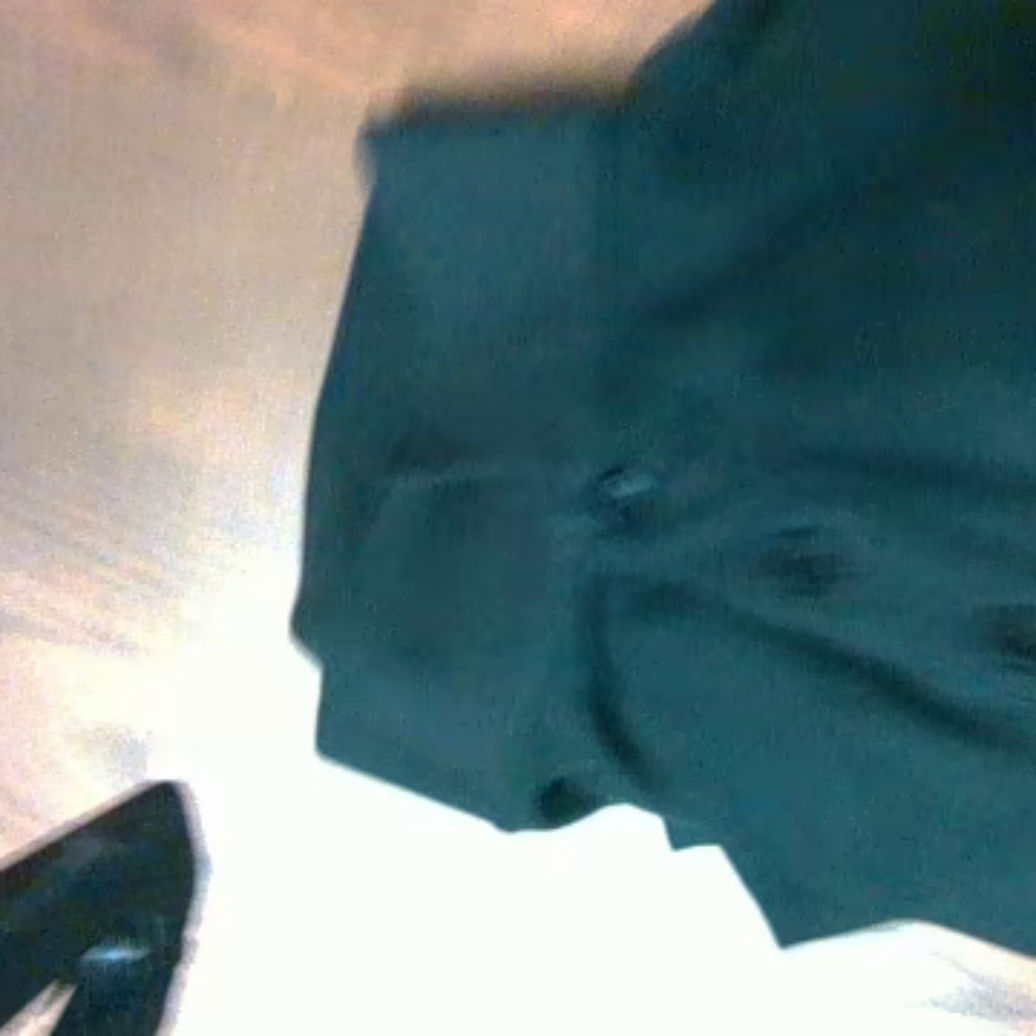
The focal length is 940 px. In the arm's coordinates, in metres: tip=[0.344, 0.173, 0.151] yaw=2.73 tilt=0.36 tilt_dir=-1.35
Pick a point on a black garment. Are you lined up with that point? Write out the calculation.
Black garment: pixel (738, 585)
Spot straight below the gripper: (743, 602)
Gap right in the image ≈ -0.001 m
Gap up in the image ≈ 0.003 m
Image right, in the arm's axes = (cos(yaw), sin(yaw)) = (cos(2.73), sin(2.73)) = (-0.916, 0.400)
Image up, in the arm's axes = (-sin(yaw), cos(yaw)) = (-0.400, -0.916)
Move = gap right * image right + gap up * image up = -0.001 * (-0.916, 0.400) + 0.003 * (-0.400, -0.916) = (0.000, -0.003) m
Goal = tip + move = (0.344, 0.173) + (0.000, -0.003) = (0.344, 0.170) m
Distance to move = sqrt(0.000^2 + (-0.003)^2) = 0.003 m
Lined up (within 0.02 m)? 0.003 < 0.02, so yes
